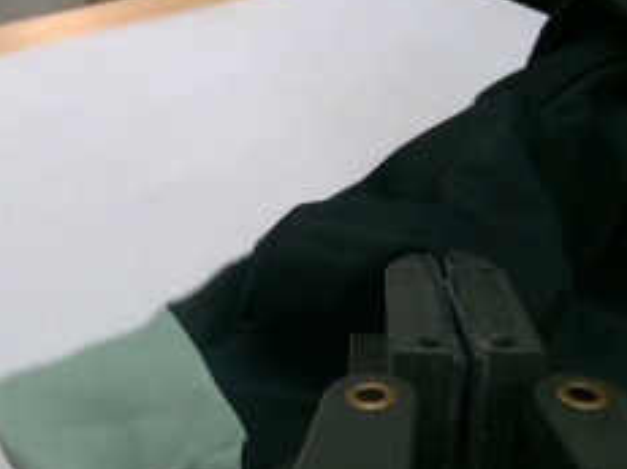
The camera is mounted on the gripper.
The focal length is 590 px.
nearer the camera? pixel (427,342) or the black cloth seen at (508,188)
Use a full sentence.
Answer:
Between pixel (427,342) and the black cloth seen at (508,188), the one closer to the camera is pixel (427,342).
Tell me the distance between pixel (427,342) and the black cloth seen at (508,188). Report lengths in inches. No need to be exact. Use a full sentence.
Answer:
Pixel (427,342) and the black cloth seen at (508,188) sit about 4 inches from each other.
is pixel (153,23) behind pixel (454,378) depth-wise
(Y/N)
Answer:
Y.
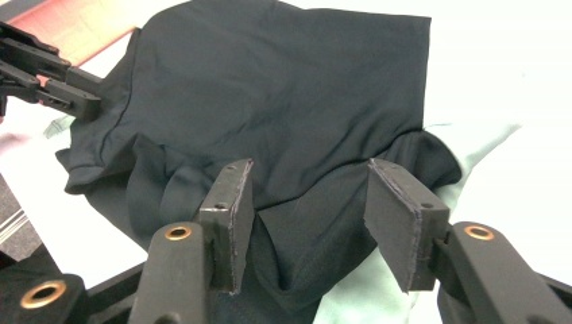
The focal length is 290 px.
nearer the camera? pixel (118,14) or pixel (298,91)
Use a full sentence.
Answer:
Between pixel (118,14) and pixel (298,91), the one closer to the camera is pixel (298,91).
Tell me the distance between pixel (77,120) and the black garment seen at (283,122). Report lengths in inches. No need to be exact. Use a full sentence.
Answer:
Pixel (77,120) and the black garment seen at (283,122) sit about 7 inches from each other.
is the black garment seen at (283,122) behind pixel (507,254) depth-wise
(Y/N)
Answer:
Y.
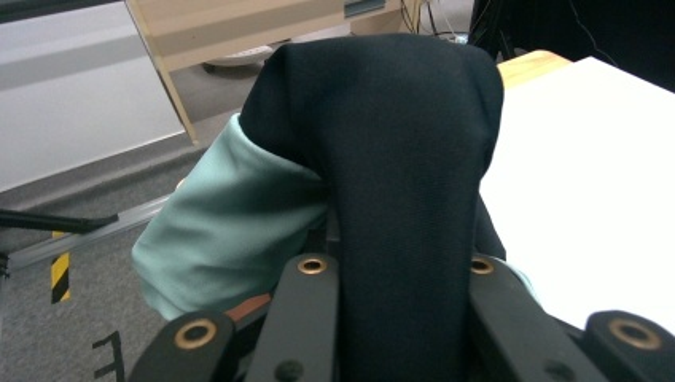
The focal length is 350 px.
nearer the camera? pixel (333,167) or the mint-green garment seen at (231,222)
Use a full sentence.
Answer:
Between pixel (333,167) and the mint-green garment seen at (231,222), the one closer to the camera is pixel (333,167).
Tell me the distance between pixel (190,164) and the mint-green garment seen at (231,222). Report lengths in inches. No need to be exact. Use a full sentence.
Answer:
Pixel (190,164) and the mint-green garment seen at (231,222) sit about 56 inches from each other.
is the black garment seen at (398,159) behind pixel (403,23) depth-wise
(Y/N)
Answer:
N.
